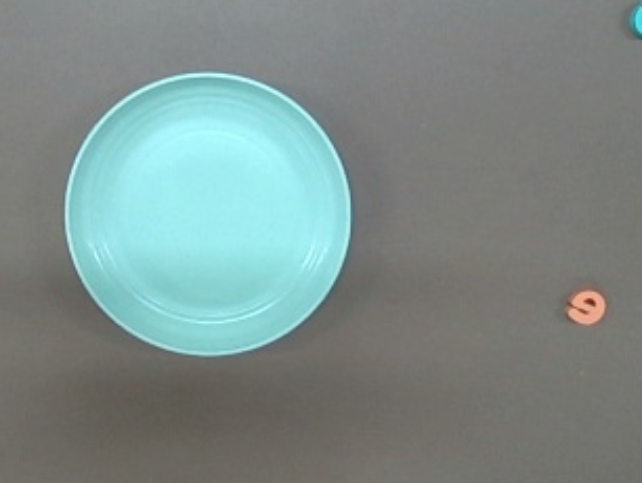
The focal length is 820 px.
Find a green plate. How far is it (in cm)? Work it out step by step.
Pixel: (208, 198)
Edges: (66, 214), (349, 214)
Apparent size = 349 - 66 = 283 px
True size ≈ 19.5 cm
Distance from the camera = focal length * true size / apparent size = 820 * 19.5 / 283 = 56.5 cm
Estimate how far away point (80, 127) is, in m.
0.574
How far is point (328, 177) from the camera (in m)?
0.559
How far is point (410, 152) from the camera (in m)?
0.576
